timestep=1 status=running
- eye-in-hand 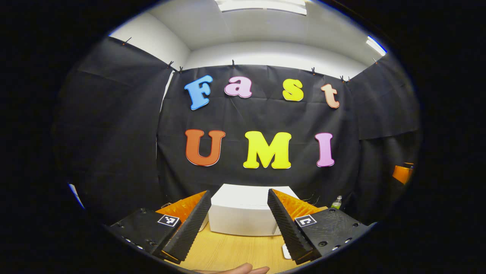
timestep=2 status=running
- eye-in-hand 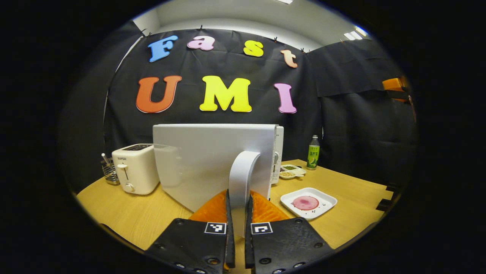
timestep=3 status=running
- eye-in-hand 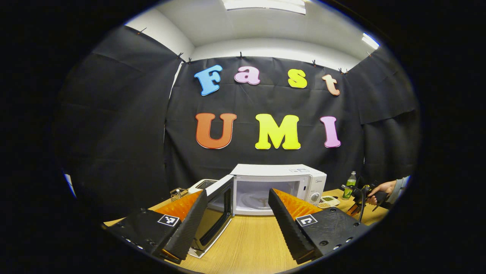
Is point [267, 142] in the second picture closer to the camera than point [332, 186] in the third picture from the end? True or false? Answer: true
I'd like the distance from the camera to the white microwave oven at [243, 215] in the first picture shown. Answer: 38.4 centimetres
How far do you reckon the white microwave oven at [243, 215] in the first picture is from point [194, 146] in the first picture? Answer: 66.0 centimetres
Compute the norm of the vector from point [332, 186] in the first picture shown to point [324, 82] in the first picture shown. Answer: 103.9 centimetres
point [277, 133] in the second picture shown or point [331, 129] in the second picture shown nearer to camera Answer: point [277, 133] in the second picture shown
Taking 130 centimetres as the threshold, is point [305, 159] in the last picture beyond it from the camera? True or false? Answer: false
